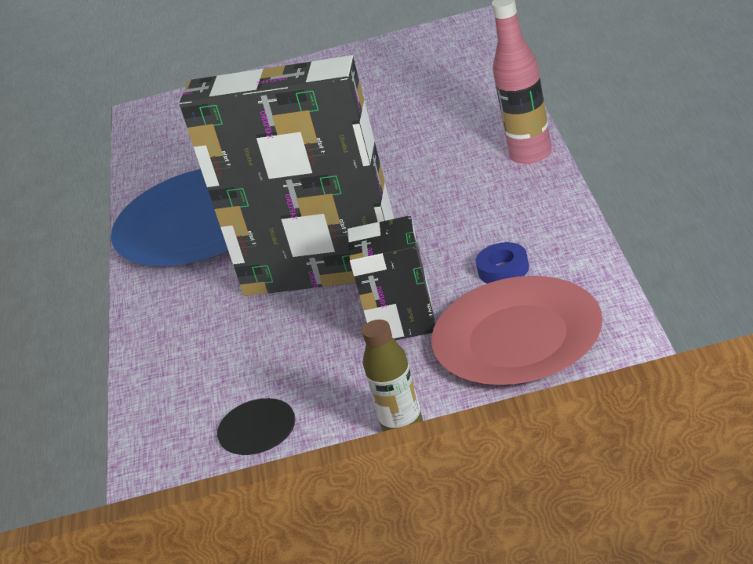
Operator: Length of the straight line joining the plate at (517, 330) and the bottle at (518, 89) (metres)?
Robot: 0.39
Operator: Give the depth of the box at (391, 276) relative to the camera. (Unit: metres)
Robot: 1.68
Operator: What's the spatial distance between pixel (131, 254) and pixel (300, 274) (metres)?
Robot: 0.28
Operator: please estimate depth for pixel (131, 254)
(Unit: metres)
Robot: 2.00
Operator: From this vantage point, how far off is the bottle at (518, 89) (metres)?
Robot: 1.93
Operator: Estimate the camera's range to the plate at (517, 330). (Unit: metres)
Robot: 1.70
